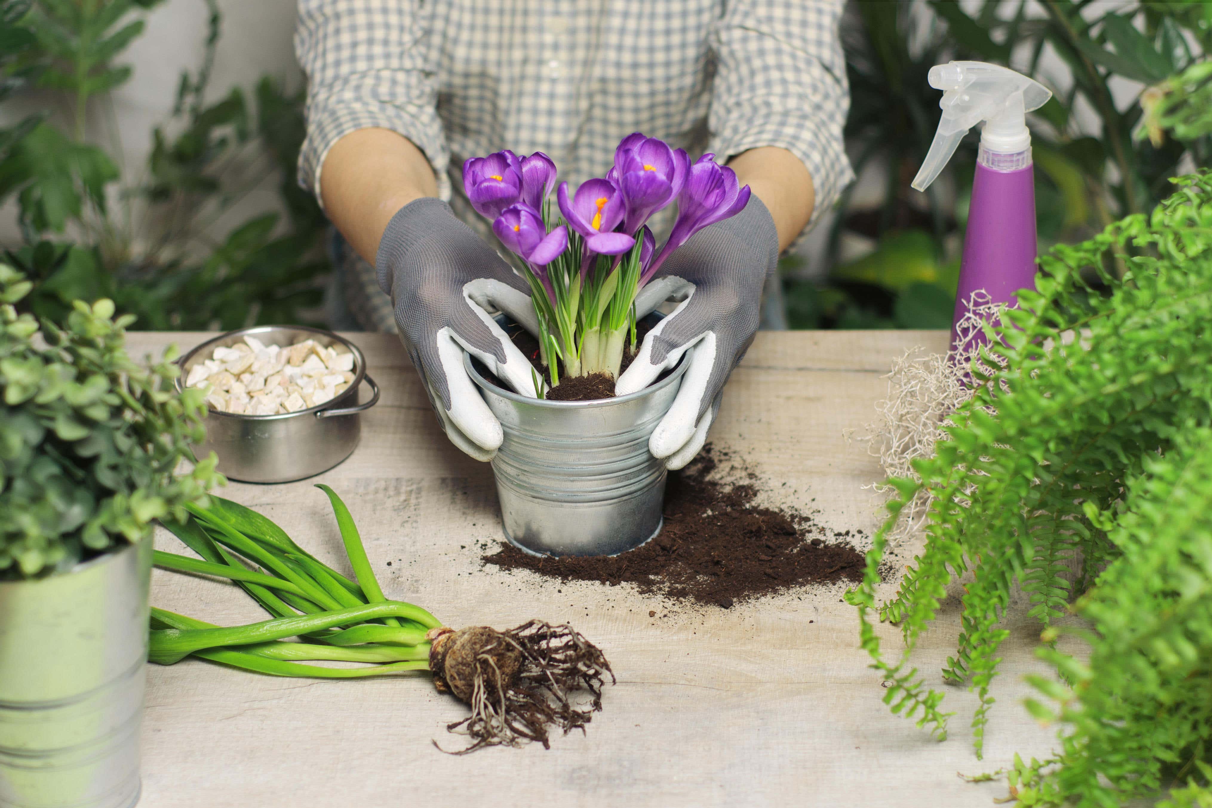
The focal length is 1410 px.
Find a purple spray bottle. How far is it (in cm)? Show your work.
Location: (993, 178)
Edge pixels: (983, 62), (983, 338)
Size in the image = 338 - 62 = 276 px
True size ≈ 18.0 cm
Depth = focal length · true size / size in the image = 1410 · 18.0 / 276 = 92.0 cm
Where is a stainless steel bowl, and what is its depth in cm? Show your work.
Location: (284, 430)
Edge pixels: (194, 447), (378, 396)
Size in the image = √((378 - 194)² + (447 - 396)²) = 191 px
True size ≈ 13.3 cm
Depth = focal length · true size / size in the image = 1410 · 13.3 / 191 = 98.2 cm
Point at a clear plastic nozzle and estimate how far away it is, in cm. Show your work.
Location: (977, 107)
Edge pixels: (912, 183), (1027, 78)
Size in the image = √((1027 - 912)² + (183 - 78)²) = 156 px
True size ≈ 9.9 cm
Depth = focal length · true size / size in the image = 1410 · 9.9 / 156 = 89.5 cm
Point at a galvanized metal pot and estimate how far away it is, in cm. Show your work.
Location: (580, 468)
Edge pixels: (495, 458), (664, 480)
Size in the image = √((664 - 495)² + (480 - 458)²) = 170 px
True size ≈ 10.7 cm
Depth = focal length · true size / size in the image = 1410 · 10.7 / 170 = 88.7 cm
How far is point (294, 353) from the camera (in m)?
1.022
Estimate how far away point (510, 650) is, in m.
0.798
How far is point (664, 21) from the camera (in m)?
1.235
